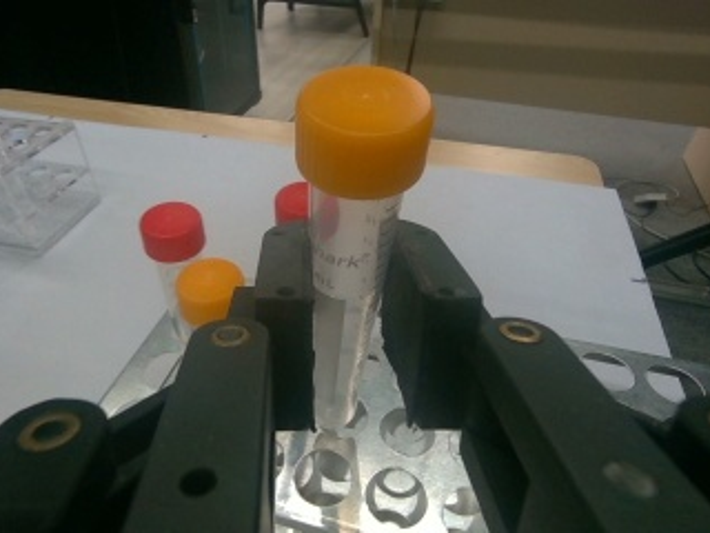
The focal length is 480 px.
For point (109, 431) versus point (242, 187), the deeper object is point (242, 187).
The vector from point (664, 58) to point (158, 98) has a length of 147 centimeters.
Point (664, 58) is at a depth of 136 centimeters.
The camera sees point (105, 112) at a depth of 59 centimeters.
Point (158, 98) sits 152 centimeters from the camera.
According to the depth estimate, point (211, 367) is 6 centimeters from the camera.
